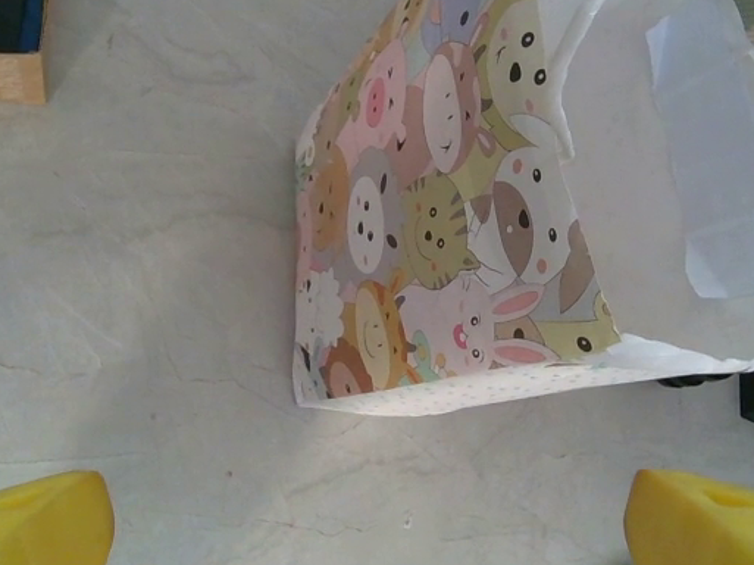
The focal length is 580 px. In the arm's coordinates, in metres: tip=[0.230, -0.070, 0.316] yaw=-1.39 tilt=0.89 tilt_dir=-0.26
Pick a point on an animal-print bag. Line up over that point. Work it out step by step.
Animal-print bag: at (490, 222)
Spot straight below the gripper: (134, 483)
Gap right in the picture: about 0.090 m
Gap up in the picture: about 0.095 m
Picture right, in the arm's axes = (cos(yaw), sin(yaw)) = (cos(-1.39), sin(-1.39)) = (0.180, -0.984)
Picture up, in the arm's axes = (-sin(yaw), cos(yaw)) = (0.984, 0.180)
Move = gap right * picture right + gap up * picture up = 0.090 * (0.180, -0.984) + 0.095 * (0.984, 0.180) = (0.110, -0.071) m
Target = tip + move = (0.230, -0.070) + (0.110, -0.071) = (0.340, -0.141) m
Length of the move = sqrt(0.110^2 + (-0.071)^2) = 0.131 m
Lined up already (within 0.02 m)? 0.131 >= 0.02, so no
